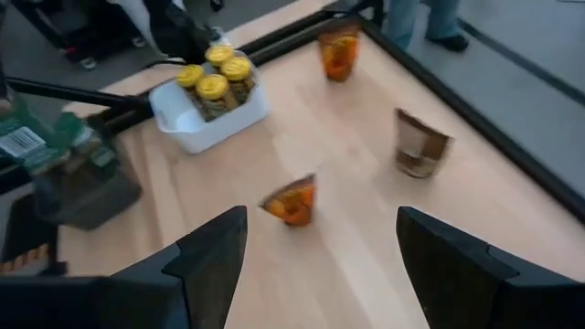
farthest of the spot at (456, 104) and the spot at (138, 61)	spot at (138, 61)
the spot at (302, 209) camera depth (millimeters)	423
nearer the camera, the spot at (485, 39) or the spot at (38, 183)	spot at (38, 183)
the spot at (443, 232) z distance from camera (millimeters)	82
